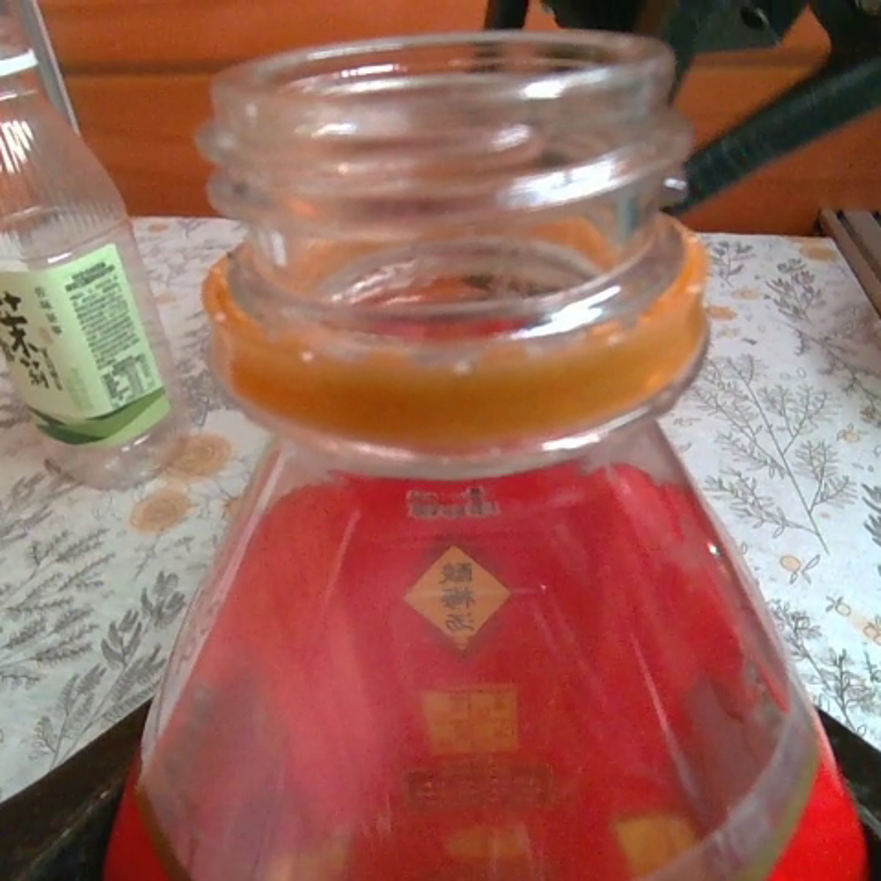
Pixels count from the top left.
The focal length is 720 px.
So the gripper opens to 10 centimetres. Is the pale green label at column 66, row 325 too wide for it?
no
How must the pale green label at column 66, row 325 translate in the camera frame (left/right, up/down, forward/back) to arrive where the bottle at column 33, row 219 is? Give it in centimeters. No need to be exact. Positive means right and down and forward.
[0, -4, -2]
